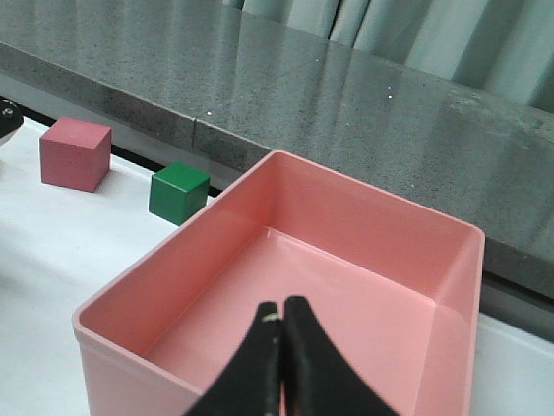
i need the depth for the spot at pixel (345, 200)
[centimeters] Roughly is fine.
53 centimeters
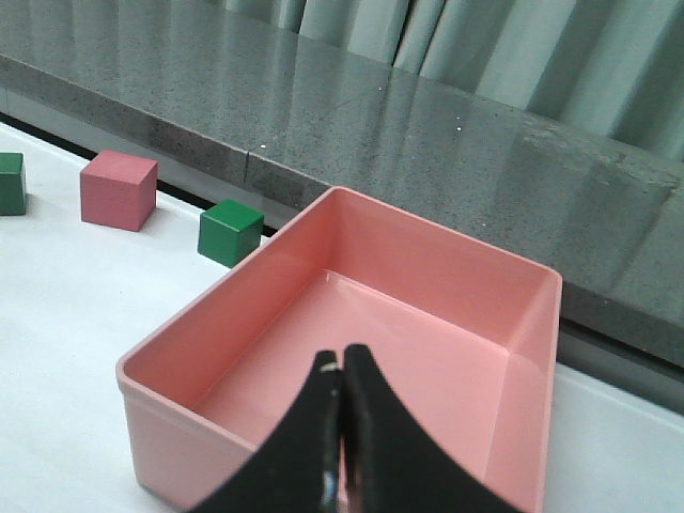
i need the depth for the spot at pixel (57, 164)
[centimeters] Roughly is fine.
65 centimeters
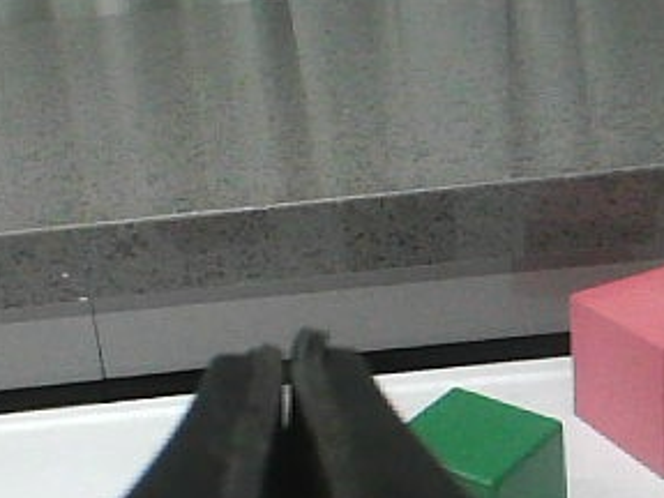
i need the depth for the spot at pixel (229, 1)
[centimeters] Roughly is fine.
116 centimeters
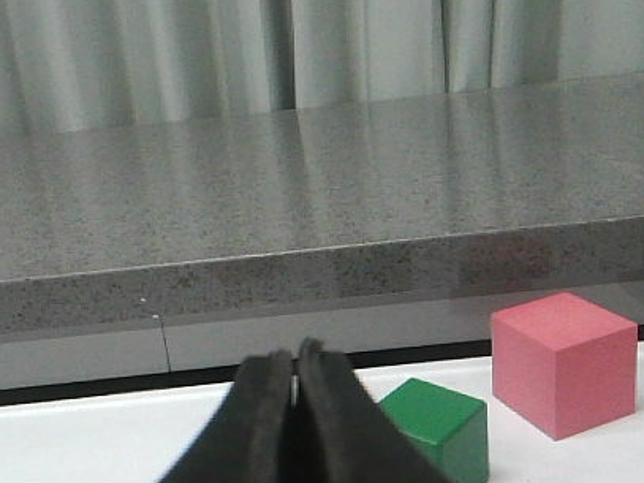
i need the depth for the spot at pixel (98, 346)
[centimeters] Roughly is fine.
57 centimeters
